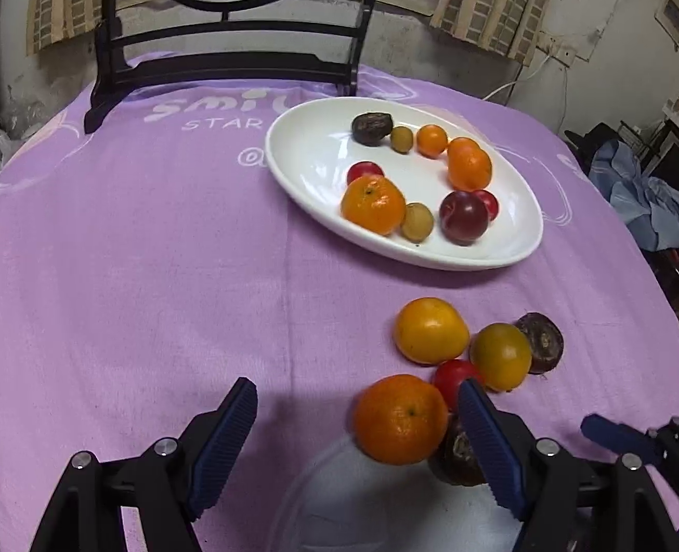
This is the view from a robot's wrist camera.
From the camera's point of view, which is nearer: the point at (255, 70) or the point at (524, 352)?
Answer:
the point at (524, 352)
Give the depth of the point at (103, 196) relative to the camera.
Answer:
214 millimetres
Need depth of the point at (460, 117) from the camera.
Answer:
395 millimetres
Camera distance of the point at (249, 137)?
Answer:
287 millimetres
Tell me the distance from the camera to the point at (288, 296).
Answer:
189 millimetres
How far away does the point at (202, 527) sit from the point where this was shot?
Answer:
104 millimetres
